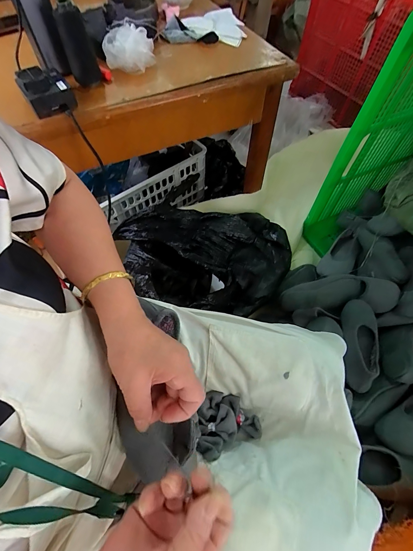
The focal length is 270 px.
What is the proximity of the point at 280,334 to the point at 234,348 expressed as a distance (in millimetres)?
78

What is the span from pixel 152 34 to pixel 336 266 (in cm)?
76.8

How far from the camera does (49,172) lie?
0.918ft

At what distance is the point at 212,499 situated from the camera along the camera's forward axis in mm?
215

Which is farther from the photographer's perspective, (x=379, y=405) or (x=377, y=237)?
(x=377, y=237)

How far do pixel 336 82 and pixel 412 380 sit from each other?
1356mm

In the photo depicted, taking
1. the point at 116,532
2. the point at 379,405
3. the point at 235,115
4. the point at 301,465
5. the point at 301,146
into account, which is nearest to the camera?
the point at 116,532

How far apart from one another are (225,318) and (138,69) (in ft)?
1.602

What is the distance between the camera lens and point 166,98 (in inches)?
19.06

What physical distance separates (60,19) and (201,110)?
0.260 meters

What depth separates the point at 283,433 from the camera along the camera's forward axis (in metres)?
0.397

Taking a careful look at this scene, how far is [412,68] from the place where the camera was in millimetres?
595

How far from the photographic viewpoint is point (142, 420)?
10.53 inches

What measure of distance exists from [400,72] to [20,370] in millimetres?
837

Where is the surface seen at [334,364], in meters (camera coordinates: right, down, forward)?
(0.185, 0.129, 0.388)

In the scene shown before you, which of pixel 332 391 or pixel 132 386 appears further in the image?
pixel 332 391

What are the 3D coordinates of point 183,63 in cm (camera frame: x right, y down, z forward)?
(-4.6, -42.2, 53.1)

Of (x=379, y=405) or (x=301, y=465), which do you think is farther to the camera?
(x=379, y=405)

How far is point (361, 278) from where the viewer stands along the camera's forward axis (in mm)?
794

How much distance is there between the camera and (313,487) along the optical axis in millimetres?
319

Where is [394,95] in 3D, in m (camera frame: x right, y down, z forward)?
(0.450, -0.429, 0.638)

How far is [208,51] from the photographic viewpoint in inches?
21.56

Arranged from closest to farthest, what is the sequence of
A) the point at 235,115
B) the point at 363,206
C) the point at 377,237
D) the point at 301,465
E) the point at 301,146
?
the point at 301,465 < the point at 235,115 < the point at 377,237 < the point at 363,206 < the point at 301,146
